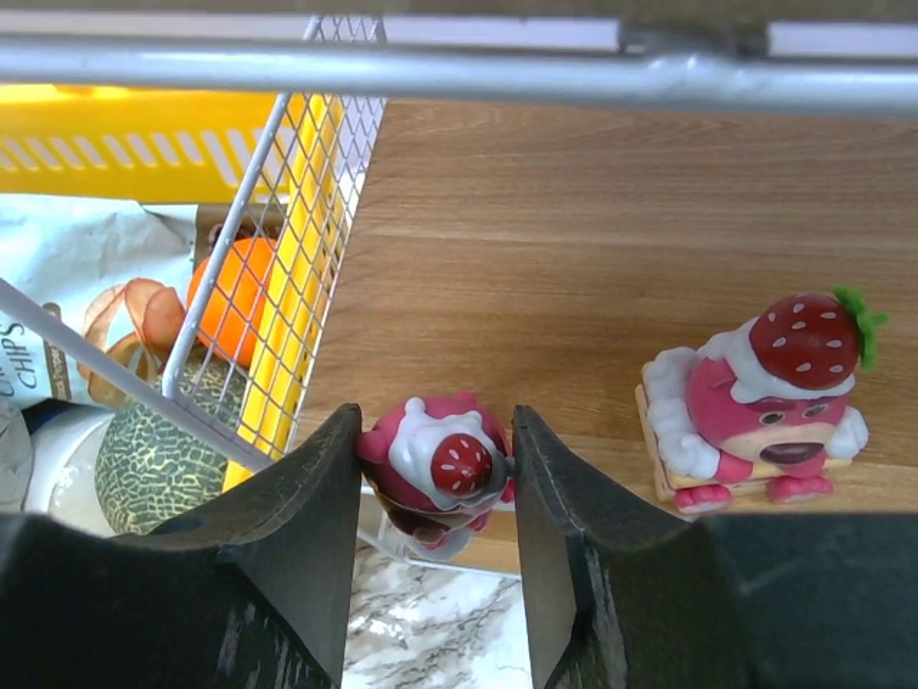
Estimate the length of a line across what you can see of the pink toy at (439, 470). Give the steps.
Real size ≈ 3.5 cm
Edges: (386, 510), (500, 425)
Apparent size = √((500 − 386)² + (510 − 425)²) = 142 px
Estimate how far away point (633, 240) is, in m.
0.212
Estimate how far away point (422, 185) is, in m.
0.235
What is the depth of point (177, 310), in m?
0.333
